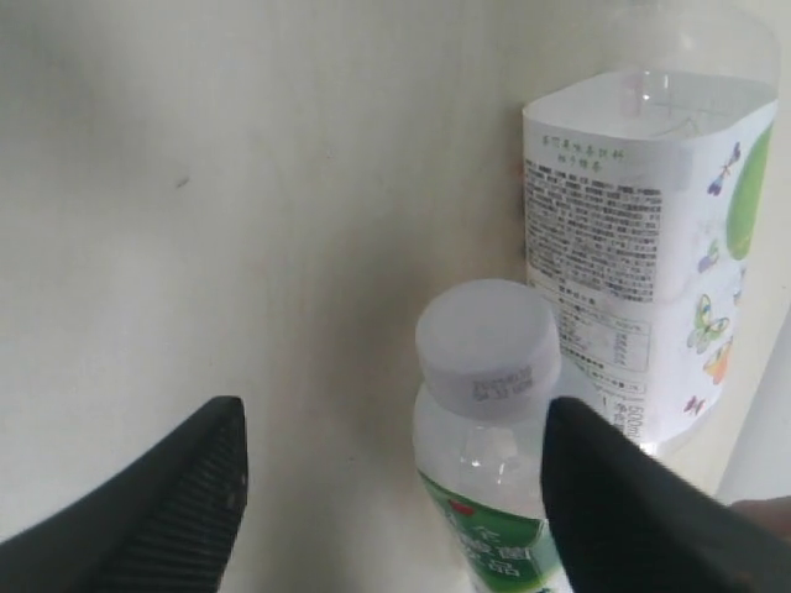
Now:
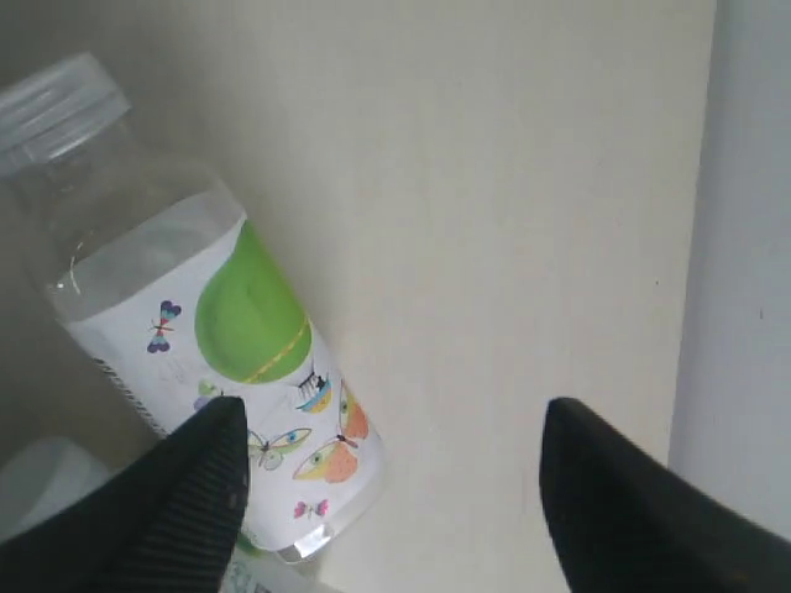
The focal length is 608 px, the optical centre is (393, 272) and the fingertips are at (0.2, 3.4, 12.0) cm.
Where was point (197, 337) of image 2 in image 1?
[734, 190]
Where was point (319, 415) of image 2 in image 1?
[735, 310]
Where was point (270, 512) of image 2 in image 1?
[673, 399]
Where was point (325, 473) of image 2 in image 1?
[715, 372]
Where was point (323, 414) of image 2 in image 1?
[736, 310]
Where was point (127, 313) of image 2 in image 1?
[718, 142]
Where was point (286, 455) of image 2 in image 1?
[712, 341]
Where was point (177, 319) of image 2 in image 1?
[735, 165]
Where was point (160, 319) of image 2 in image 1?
[729, 159]
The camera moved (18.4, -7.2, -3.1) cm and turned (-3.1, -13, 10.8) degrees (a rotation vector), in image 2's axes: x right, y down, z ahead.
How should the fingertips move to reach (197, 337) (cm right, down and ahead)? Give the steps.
Match in image 1: (734, 190)
Lens distortion: small
Without the rotation = (734, 190) rotated by (3.1, 13, -10.8) degrees = (921, 50)
Parallax in x = 921 - 197 = 724 px
Pixels from centre = 921 - 393 = 528 px
Depth = (focal length * move right - pixels from centre * move ahead) / parallax = (608 * 18.4 - 528 * (-3.1)) / 724 = (11187.2 - (-1636.8)) / 724 = 12824 / 724 = 17.7 cm
Right of the camera = (x - centre x) * depth / focal length = (197 - 393) * 17.7 / 608 = -5.7 cm
Down from the camera = (y - centre y) * depth / focal length = (337 - 272) * 17.7 / 608 = 1.9 cm
From the fingertips = (right, down, depth) - fingertips = (-5.7, 1.9, 17.7) - (0.2, 3.4, 12.0) = (-5.9, -1.5, 5.7) cm
Would the fingertips close on that exact spot? no
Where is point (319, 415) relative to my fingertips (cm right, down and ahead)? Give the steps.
Match in image 1: (735, 310)
Lens distortion: small
Without the rotation = (735, 310) rotated by (3.1, 13, -10.8) degrees = (945, 190)
Parallax in x = 945 - 319 = 626 px
Pixels from centre = 945 - 393 = 552 px
Depth = (focal length * move right - pixels from centre * move ahead) / parallax = (608 * 18.4 - 552 * (-3.1)) / 626 = (11187.2 - (-1711.2)) / 626 = 12898.4 / 626 = 20.6 cm
Right of the camera = (x - centre x) * depth / focal length = (319 - 393) * 20.6 / 608 = -2.5 cm
Down from the camera = (y - centre y) * depth / focal length = (415 - 272) * 20.6 / 608 = 4.8 cm
From the fingertips = (right, down, depth) - fingertips = (-2.5, 4.8, 20.6) - (0.2, 3.4, 12.0) = (-2.7, 1.4, 8.6) cm
Would the fingertips close on that exact spot? no
